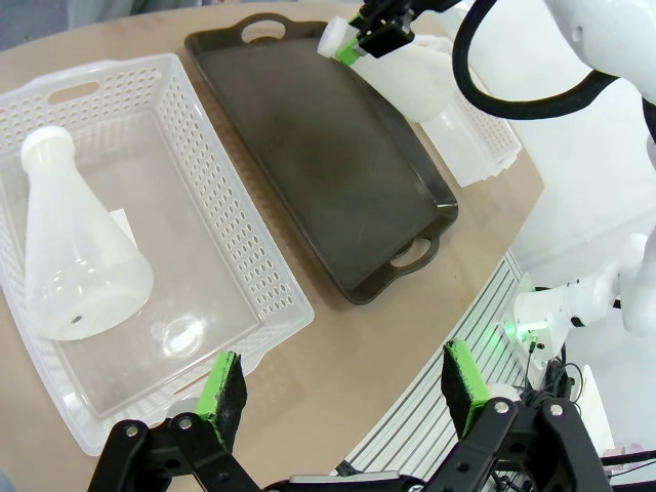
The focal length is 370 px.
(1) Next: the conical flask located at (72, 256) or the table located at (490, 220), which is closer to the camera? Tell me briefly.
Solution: The conical flask is the nearer one.
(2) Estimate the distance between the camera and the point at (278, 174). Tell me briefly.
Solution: 42.0 cm.
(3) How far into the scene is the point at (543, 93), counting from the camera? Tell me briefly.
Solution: Approximately 119.6 cm.
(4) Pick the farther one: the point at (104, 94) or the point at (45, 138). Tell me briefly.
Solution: Probably the point at (104, 94).
